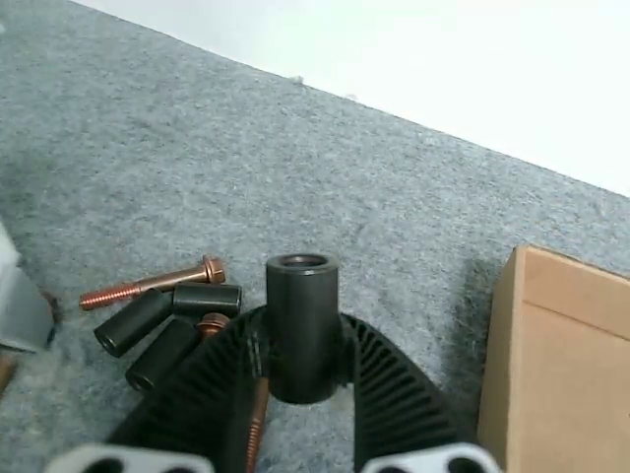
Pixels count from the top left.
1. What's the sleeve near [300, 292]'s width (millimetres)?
Close to 19 millimetres.
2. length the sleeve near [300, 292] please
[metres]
I'd say 0.040 metres.
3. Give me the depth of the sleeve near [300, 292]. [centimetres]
Close to 11.2 centimetres.
